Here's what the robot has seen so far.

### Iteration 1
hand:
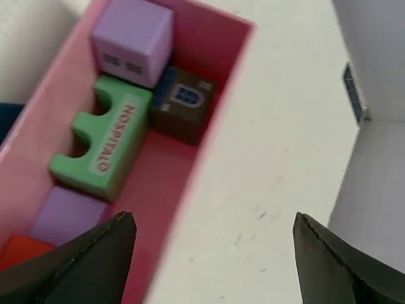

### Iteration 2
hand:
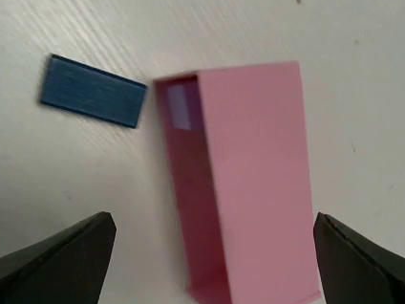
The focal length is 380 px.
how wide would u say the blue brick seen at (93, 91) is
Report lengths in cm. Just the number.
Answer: 3.0
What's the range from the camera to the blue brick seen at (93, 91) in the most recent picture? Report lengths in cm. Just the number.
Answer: 23.1
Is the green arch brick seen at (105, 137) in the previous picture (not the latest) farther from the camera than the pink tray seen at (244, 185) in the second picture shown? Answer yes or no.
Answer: No.
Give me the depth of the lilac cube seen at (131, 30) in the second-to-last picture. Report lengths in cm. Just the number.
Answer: 17.4
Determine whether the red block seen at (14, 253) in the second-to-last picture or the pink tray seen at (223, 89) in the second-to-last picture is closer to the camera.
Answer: red block
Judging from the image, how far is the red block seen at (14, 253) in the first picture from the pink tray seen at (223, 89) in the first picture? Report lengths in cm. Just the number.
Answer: 13.2
